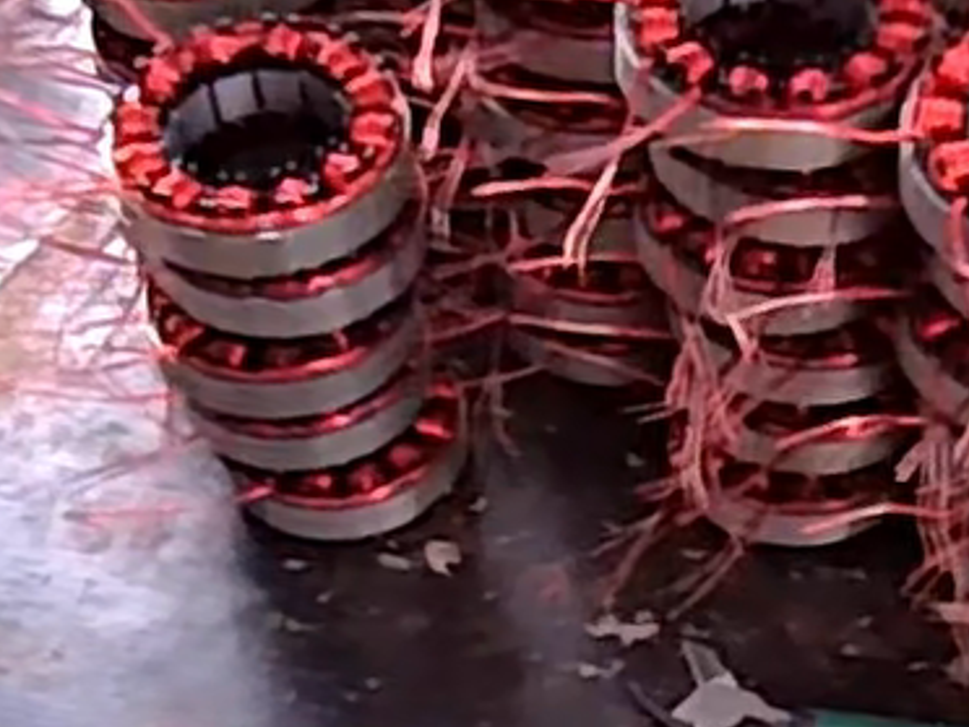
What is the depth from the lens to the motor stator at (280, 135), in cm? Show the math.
Opposite edges: (109, 150), (412, 150)
Actual size parallel to the image plane ≈ 9.0 cm
Size in the image = 412 - 109 = 303 px
Focal length ≈ 1630 px
Distance = focal length × actual size / size in the image = 1630 × 9.0 / 303 = 48.4 cm
